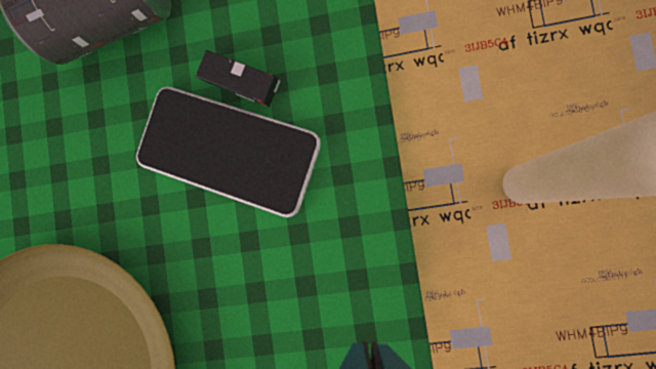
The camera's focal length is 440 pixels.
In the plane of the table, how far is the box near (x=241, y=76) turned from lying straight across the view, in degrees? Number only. 23
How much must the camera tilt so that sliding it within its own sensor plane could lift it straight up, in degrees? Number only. 80
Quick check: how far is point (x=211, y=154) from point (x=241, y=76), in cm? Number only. 7.0
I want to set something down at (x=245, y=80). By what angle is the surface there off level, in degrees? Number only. 0
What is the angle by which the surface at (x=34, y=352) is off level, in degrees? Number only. 0
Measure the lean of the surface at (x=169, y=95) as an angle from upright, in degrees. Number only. 90
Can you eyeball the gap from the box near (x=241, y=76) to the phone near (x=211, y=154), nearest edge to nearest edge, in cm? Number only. 0.9
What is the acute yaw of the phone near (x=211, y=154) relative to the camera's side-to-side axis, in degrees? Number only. 19
